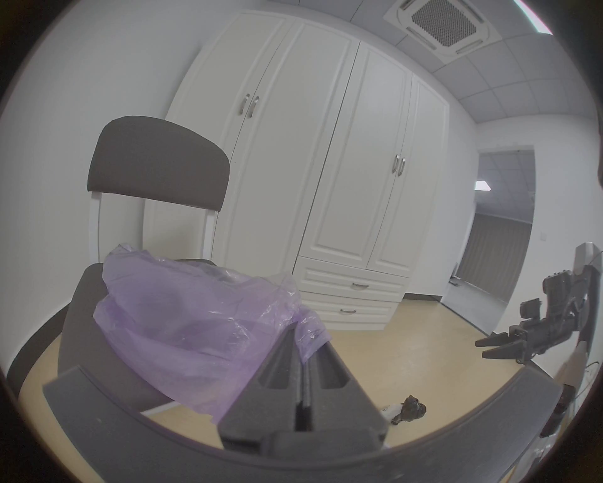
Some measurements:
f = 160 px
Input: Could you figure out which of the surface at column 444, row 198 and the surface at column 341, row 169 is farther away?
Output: The surface at column 444, row 198 is the farther one.
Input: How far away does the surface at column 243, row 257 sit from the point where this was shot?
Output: Maybe 0.74 m.
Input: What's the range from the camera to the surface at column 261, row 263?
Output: Depth: 0.76 m.
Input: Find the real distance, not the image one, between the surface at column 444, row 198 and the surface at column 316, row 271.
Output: Just about 1.86 m.
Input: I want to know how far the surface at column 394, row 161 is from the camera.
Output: I'd say 0.74 m.
